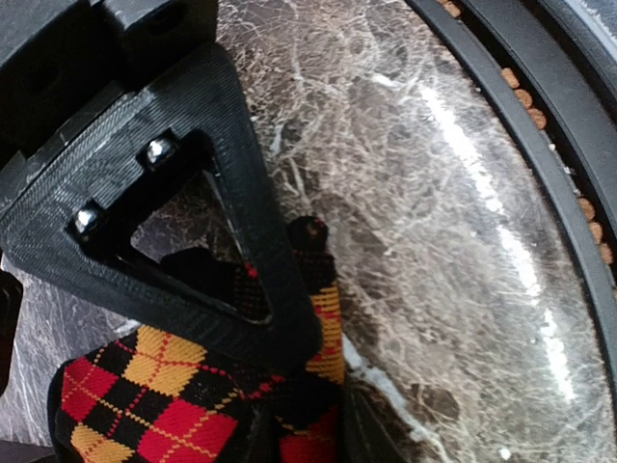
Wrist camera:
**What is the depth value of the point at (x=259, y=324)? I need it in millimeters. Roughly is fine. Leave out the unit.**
80

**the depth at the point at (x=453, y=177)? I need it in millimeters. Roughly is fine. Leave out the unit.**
93

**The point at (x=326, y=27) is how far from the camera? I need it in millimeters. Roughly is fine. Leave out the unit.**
111

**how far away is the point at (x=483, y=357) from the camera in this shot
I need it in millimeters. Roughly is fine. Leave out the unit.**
85

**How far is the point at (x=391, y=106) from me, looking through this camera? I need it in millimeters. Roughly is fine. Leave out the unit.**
101

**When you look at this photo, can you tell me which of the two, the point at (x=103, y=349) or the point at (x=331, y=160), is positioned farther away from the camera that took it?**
point at (x=103, y=349)

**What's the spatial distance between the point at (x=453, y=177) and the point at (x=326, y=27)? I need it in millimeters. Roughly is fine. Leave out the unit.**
75

